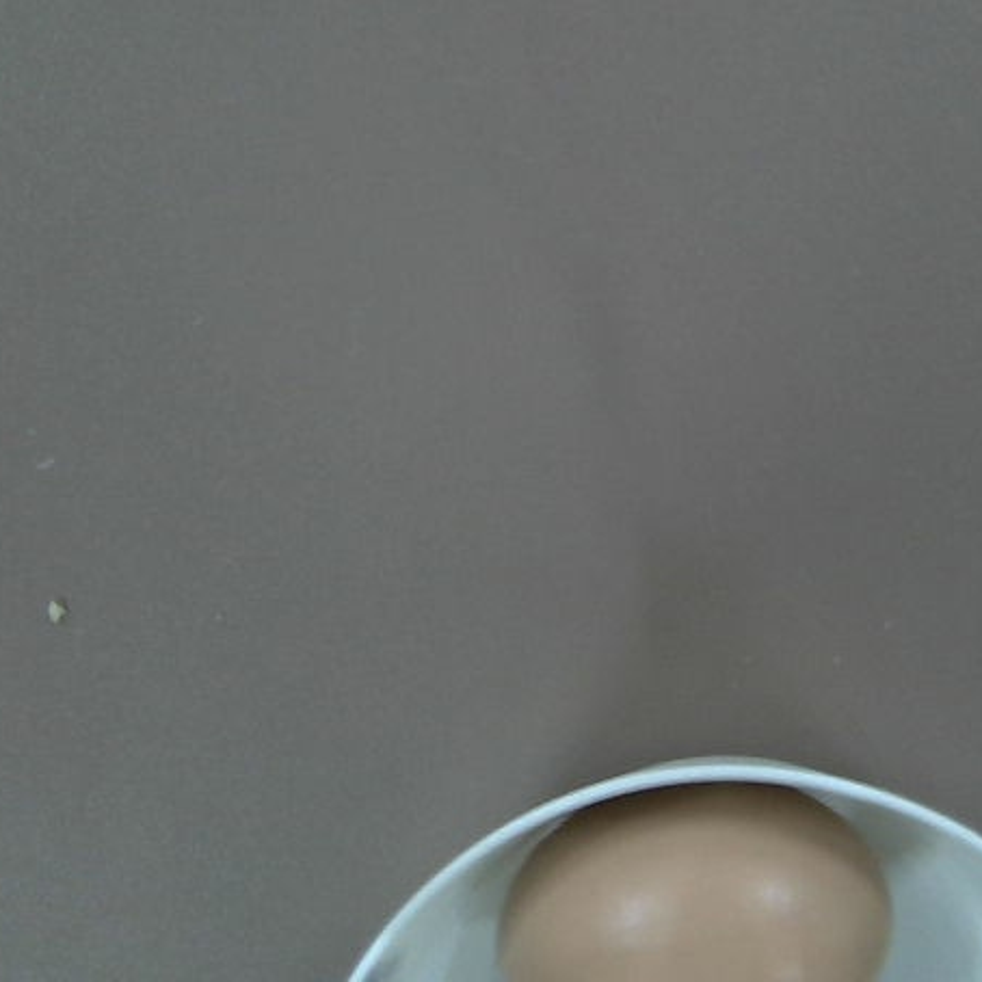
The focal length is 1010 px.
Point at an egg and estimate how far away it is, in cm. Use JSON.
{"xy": [695, 883], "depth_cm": 13.6}
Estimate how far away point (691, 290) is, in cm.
17.8
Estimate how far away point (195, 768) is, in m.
0.180
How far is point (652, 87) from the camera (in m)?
0.177
